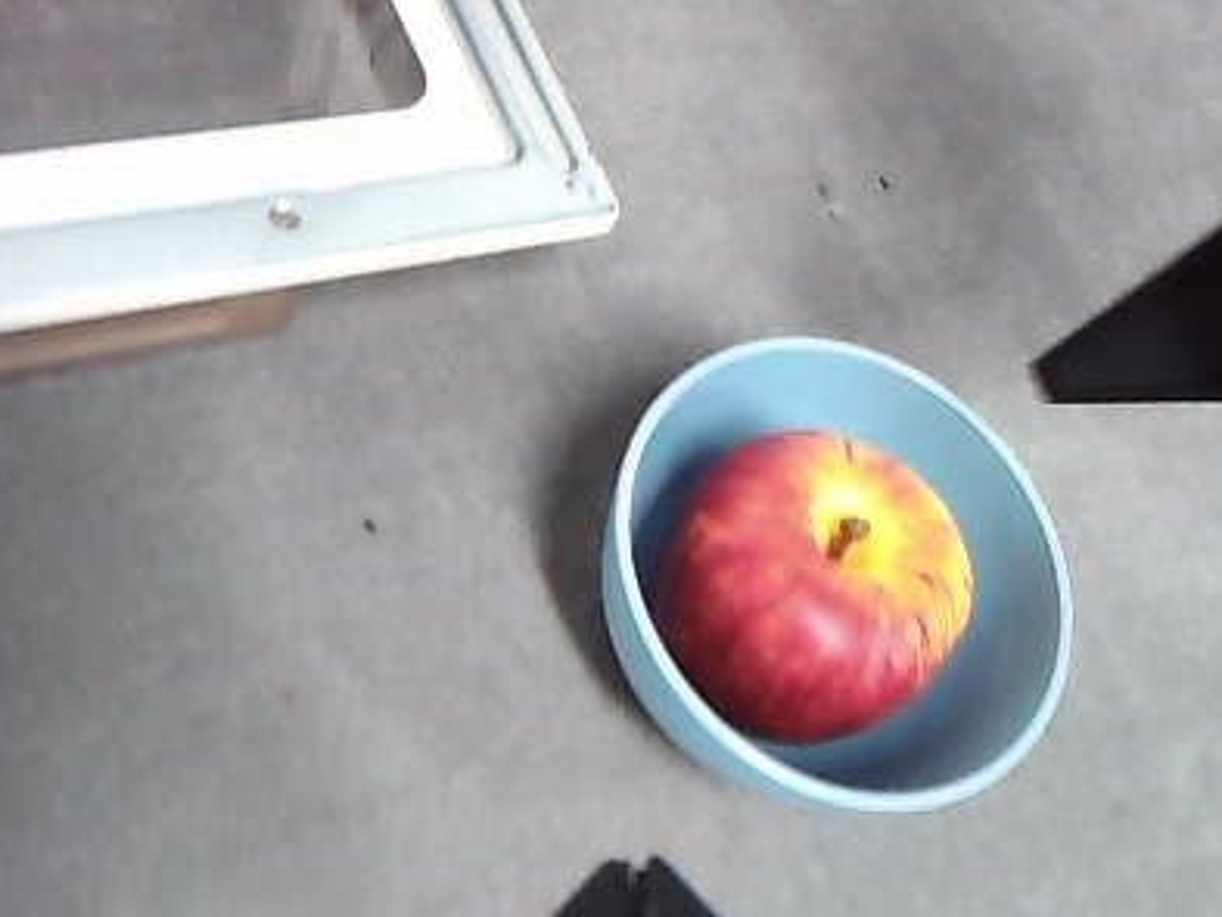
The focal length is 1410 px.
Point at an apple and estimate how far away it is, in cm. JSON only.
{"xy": [813, 579], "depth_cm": 32.3}
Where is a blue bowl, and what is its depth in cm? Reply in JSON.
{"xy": [977, 719], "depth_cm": 34.3}
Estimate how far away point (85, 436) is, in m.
0.334
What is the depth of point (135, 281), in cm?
30.5
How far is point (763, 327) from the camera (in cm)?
41.8
